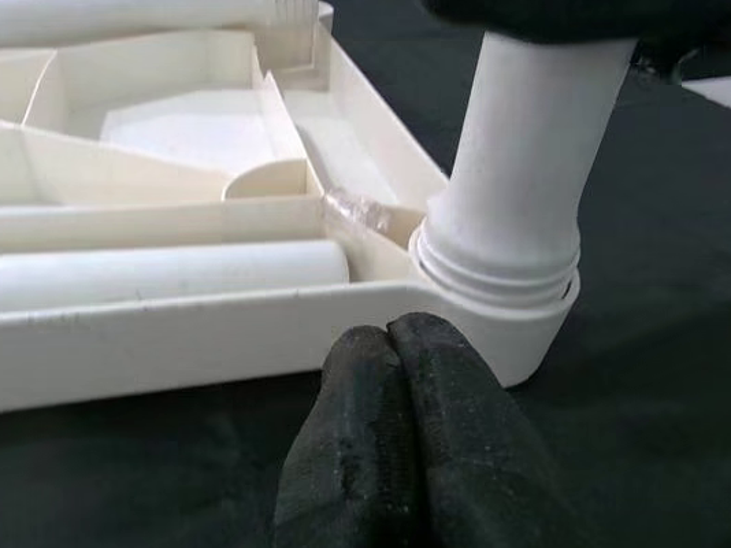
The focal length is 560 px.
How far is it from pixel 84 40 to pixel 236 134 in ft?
0.387

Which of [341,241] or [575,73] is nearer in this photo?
[575,73]

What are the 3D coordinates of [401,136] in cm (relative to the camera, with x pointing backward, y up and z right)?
(-26.3, 6.4, 1.6)

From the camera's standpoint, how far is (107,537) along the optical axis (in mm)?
147

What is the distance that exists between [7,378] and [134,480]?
1.79 inches

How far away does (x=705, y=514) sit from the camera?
167 millimetres

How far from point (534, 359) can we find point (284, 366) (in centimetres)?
8.3

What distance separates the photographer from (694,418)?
0.641 feet

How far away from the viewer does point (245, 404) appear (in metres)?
0.182

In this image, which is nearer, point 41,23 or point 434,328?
point 434,328

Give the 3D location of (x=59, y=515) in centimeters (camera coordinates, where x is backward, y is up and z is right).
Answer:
(-15.0, -6.6, -8.4)

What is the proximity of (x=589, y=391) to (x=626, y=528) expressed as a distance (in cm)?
4.9

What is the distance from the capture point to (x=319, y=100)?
373 millimetres

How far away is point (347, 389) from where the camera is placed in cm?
7.3

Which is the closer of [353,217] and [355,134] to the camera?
[353,217]

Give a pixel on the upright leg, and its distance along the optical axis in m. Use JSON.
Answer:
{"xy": [519, 174], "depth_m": 0.152}

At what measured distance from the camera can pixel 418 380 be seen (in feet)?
0.246

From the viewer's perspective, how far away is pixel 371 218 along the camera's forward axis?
20.0 cm
